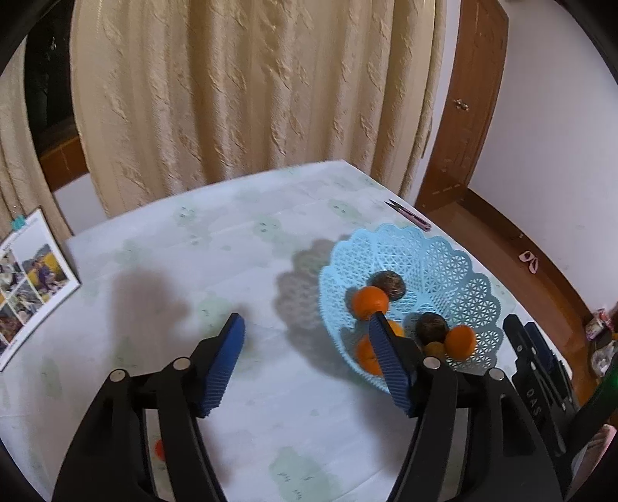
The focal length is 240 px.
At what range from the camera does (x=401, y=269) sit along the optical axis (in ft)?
0.963

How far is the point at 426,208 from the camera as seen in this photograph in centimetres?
171.0

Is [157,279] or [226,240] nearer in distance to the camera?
[157,279]

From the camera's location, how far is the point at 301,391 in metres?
0.194

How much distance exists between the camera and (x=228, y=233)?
0.336 meters

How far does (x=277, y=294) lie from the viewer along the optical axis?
0.890 ft

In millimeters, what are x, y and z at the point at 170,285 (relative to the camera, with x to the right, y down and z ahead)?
(-173, 39, 264)

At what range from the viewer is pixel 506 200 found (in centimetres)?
163.0

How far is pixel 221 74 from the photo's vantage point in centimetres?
37.4

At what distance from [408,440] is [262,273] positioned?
252 mm

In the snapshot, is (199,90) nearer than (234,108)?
Yes

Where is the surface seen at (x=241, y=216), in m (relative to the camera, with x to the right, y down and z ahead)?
(-0.104, -0.061, 0.366)

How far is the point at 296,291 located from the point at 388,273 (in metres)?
0.110

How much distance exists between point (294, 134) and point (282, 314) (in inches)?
25.24

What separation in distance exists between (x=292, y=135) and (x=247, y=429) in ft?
2.504

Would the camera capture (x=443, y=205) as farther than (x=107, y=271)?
Yes

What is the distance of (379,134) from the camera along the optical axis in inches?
31.74

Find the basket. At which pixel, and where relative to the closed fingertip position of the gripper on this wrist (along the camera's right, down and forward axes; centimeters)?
(456, 266), offset (19.5, -2.0, 13.5)
